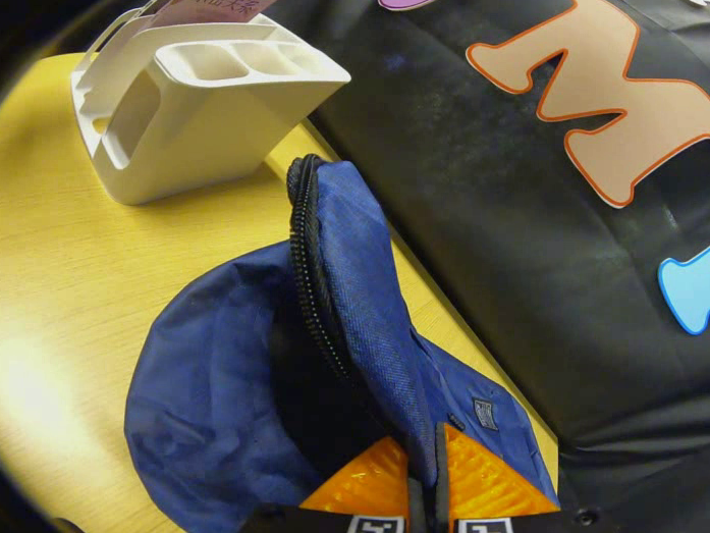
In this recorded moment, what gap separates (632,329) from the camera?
0.372 meters

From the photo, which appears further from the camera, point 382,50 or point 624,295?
point 382,50

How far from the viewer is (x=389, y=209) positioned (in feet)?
1.831

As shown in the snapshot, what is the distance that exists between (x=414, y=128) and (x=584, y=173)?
28.0 centimetres

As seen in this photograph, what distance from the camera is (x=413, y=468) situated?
87mm

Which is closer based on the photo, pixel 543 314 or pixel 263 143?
pixel 263 143

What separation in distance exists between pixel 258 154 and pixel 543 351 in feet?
1.787

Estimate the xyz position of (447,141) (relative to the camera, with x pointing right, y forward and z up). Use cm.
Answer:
(13.4, 46.4, 22.7)

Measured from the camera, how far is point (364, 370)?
10.1 cm

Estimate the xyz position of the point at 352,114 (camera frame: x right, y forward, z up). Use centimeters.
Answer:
(-2.0, 55.3, 32.1)

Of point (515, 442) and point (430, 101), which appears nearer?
point (515, 442)

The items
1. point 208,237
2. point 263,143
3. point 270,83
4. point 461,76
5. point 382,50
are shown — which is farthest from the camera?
point 382,50

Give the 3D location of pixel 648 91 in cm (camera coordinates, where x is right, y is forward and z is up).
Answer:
(38.6, 25.6, 31.2)

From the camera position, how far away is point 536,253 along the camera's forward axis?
43.3 cm

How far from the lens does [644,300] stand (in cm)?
35.4

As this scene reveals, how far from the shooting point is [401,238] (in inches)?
22.51

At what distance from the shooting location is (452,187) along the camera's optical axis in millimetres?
480

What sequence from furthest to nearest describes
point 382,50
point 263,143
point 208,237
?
1. point 382,50
2. point 263,143
3. point 208,237

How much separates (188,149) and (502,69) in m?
0.436

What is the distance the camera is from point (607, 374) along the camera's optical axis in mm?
404

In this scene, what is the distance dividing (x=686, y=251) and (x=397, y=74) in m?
0.585

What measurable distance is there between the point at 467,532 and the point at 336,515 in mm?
33

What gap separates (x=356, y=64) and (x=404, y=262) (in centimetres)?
44.5
